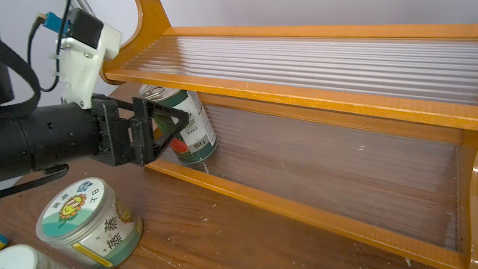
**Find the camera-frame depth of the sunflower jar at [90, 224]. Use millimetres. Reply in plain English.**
The sunflower jar at [90, 224] appears at a camera distance of 292 millimetres.

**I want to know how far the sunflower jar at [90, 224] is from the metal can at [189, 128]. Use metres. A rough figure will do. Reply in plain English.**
The sunflower jar at [90, 224] and the metal can at [189, 128] are 0.16 metres apart.

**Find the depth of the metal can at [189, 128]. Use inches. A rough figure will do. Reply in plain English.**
The z-distance from the camera to the metal can at [189, 128] is 15 inches.

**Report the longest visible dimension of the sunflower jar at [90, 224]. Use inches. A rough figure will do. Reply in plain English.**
A ruler laid along the sunflower jar at [90, 224] would read about 5 inches.

